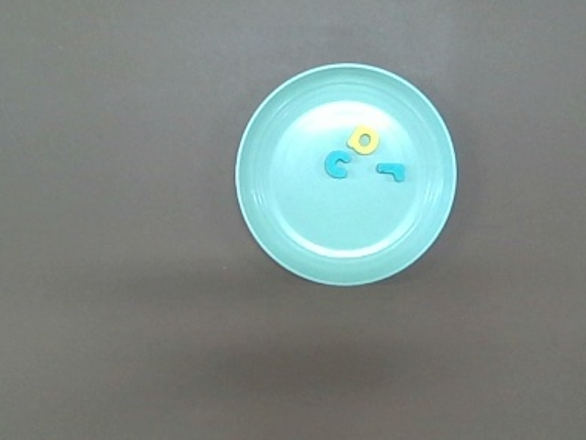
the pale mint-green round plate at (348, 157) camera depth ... 21.5 in
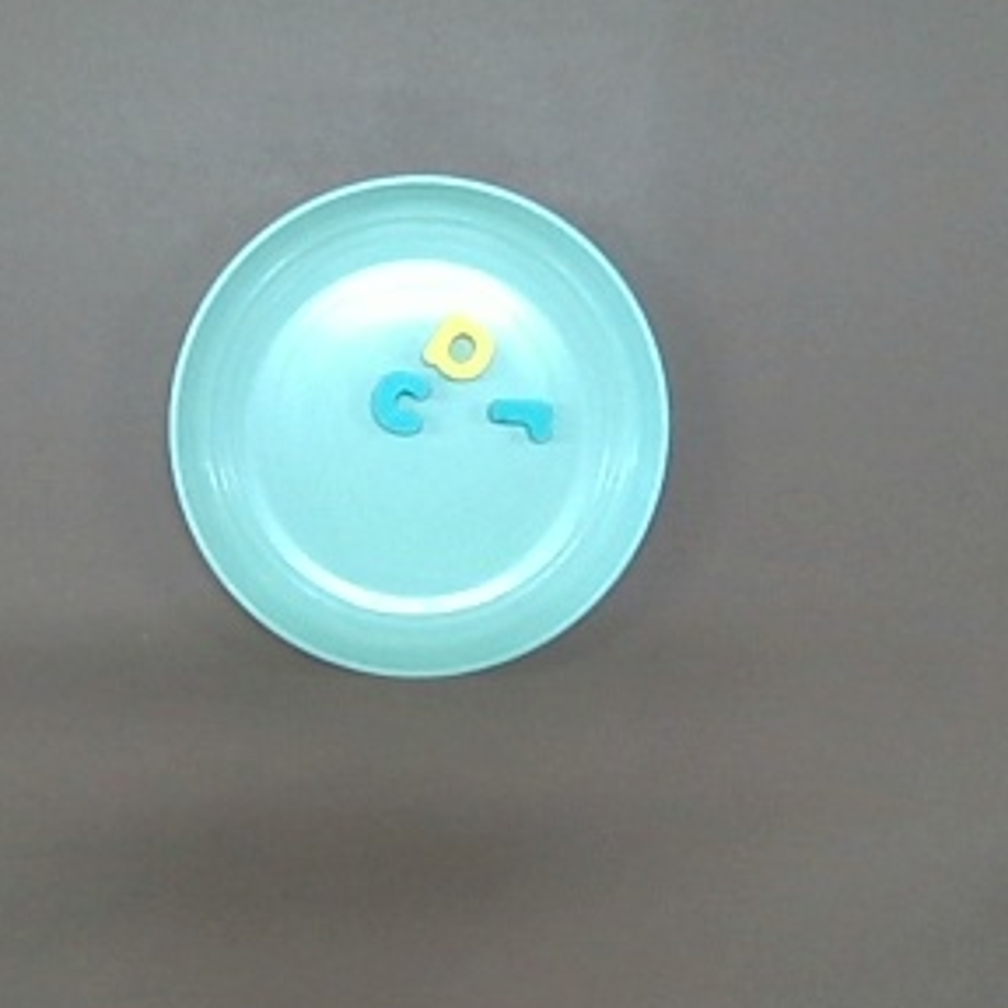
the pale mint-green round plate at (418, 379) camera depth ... 21.5 in
